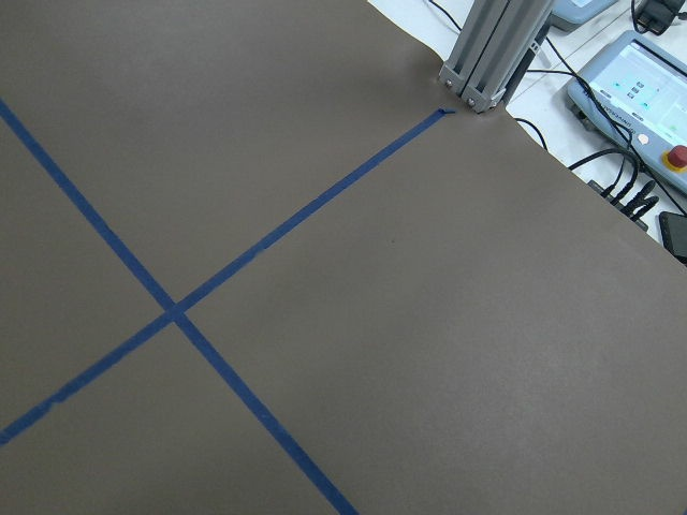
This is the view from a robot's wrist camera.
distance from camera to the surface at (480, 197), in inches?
19.4
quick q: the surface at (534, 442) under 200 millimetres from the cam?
no
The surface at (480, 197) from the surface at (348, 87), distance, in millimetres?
183
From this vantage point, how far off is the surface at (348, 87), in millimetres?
530
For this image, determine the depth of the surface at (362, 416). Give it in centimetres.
38.2
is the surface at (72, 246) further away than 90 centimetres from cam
no
